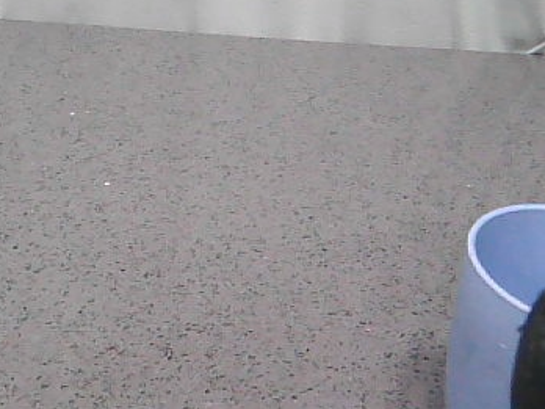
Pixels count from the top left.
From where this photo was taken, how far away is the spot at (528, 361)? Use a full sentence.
From where the picture was taken, the spot at (528, 361) is about 0.103 m away.
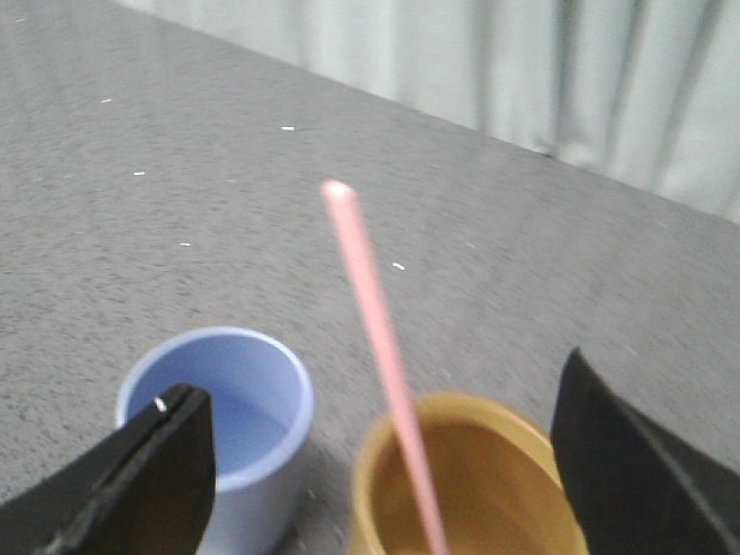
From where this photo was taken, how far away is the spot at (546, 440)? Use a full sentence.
From where the picture was taken, the spot at (546, 440) is about 0.230 m away.
